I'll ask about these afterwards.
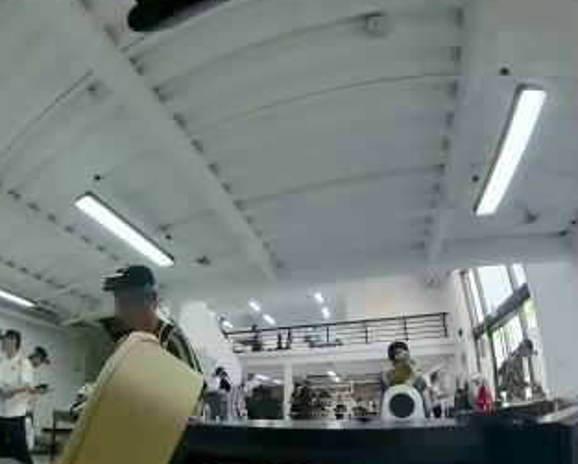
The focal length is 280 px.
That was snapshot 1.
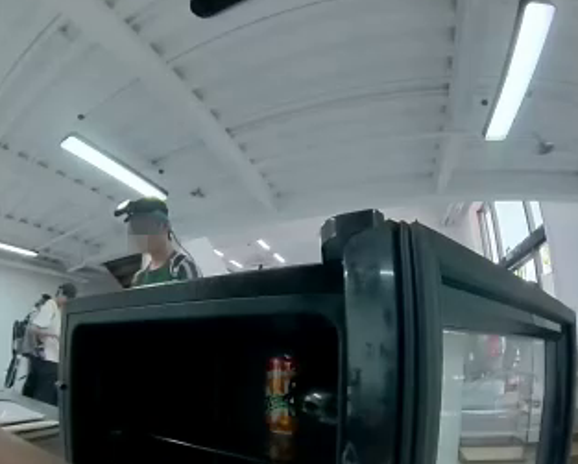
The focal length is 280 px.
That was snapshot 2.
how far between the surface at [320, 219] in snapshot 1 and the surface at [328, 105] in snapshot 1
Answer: 133 cm
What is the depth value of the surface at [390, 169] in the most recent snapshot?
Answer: 344 cm
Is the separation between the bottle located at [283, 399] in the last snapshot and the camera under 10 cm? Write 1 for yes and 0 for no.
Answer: 0
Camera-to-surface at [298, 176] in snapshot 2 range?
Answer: 357 cm
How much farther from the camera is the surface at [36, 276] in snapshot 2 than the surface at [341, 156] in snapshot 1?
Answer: 174 cm
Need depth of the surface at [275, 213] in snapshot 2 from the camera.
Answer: 394 cm
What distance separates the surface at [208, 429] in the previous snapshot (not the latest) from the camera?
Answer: 27 cm
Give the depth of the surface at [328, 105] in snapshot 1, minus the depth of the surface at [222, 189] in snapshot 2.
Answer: -158 cm
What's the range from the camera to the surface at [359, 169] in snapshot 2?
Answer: 345 cm
